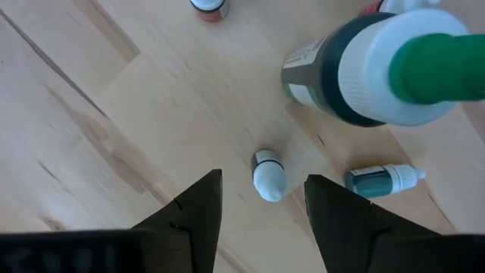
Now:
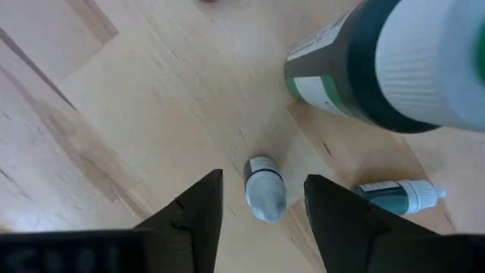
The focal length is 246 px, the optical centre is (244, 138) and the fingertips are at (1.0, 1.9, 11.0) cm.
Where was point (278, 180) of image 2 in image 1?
[280, 169]
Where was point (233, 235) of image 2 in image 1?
[243, 217]
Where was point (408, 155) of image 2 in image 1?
[393, 143]
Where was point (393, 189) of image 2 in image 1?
[379, 172]
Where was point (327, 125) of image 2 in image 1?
[320, 121]
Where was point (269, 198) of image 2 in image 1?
[273, 184]
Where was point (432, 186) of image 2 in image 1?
[413, 169]
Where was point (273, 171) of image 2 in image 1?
[275, 161]
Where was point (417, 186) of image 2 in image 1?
[400, 169]
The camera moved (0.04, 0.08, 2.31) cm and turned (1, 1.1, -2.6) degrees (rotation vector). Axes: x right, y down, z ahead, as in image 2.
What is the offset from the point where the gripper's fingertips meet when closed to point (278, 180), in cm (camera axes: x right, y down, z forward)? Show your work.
Same point in image 1: (280, 169)
Lens distortion: small
With the camera's turn undone = (280, 169) rotated by (-1, -1.1, 2.6) degrees = (274, 175)
Disparity in y = 175 − 180 = -5 px, too small to triangulate
Depth ≈ 10.8 cm
Right of the camera = (x − centre x) × depth ÷ focal length = (278 − 244) × 10.8 ÷ 246 = 1.5 cm
Down from the camera = (y − centre y) × depth ÷ focal length = (180 − 138) × 10.8 ÷ 246 = 1.8 cm
Offset = (right, down, depth) − fingertips = (1.5, 1.8, 10.8) − (1.0, 1.9, 11.0) = (0.5, -0.1, -0.2) cm
Between the fingers? yes
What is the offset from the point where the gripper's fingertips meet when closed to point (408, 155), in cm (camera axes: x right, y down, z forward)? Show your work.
Same point in image 1: (393, 143)
Lens distortion: small
With the camera's turn undone = (393, 143) rotated by (-1, -1.1, 2.6) degrees = (386, 154)
Disparity in x = 386 − 408 = -22 px
Pixels from centre = 386 − 244 = 142 px
Depth = (focal length × move right − pixels from centre × move ahead) ÷ disparity = (246 × 0.04 − 142 × 2.31) ÷ (-22) = (9.84 − 328.02) ÷ (-22) = -318.18 ÷ (-22) = 14.5 cm
Right of the camera = (x − centre x) × depth ÷ focal length = (408 − 244) × 14.5 ÷ 246 = 9.7 cm
Down from the camera = (y − centre y) × depth ÷ focal length = (155 − 138) × 14.5 ÷ 246 = 1.0 cm
Offset = (right, down, depth) − fingertips = (9.7, 1.0, 14.5) − (1.0, 1.9, 11.0) = (8.7, -0.9, 3.5) cm
Between the fingers? no
